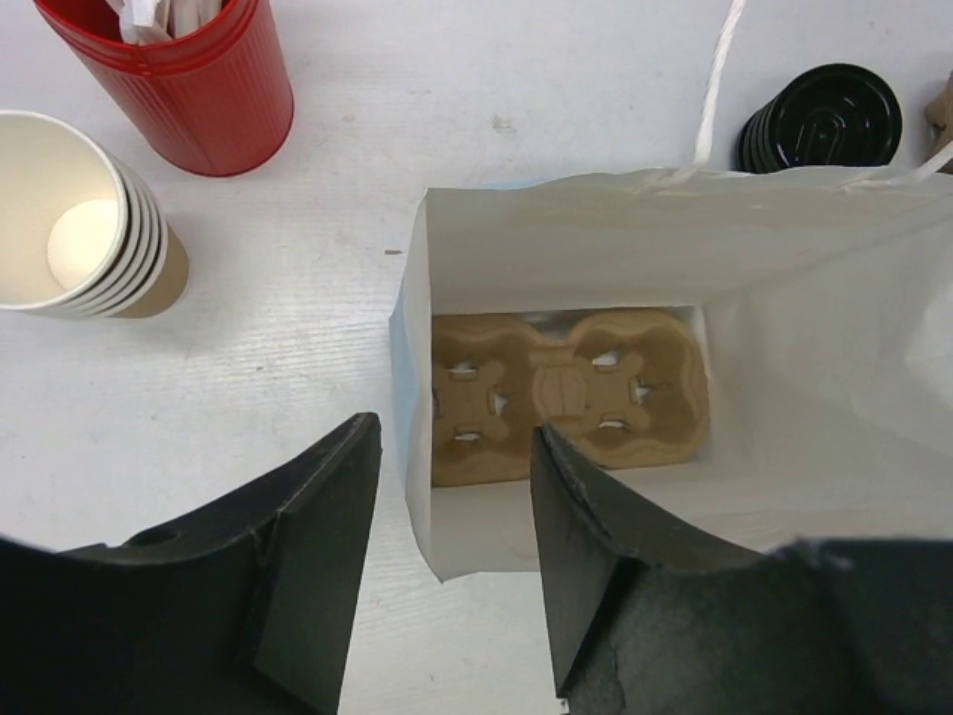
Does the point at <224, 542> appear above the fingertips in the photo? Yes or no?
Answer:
no
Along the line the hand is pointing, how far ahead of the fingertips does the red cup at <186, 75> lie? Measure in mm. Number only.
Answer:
203
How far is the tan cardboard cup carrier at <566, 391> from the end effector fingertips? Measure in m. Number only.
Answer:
0.257
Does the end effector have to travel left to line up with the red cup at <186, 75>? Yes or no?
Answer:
yes
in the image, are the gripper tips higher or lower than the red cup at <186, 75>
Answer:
lower
